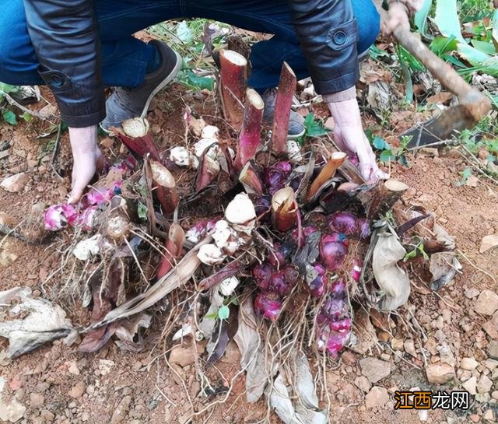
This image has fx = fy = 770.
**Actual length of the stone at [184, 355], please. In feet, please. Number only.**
0.2

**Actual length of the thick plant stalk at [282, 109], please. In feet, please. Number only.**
0.6

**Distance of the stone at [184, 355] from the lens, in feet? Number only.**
5.0

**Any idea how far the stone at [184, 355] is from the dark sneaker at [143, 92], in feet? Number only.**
2.2

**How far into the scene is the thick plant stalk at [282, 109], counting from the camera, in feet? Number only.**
5.1

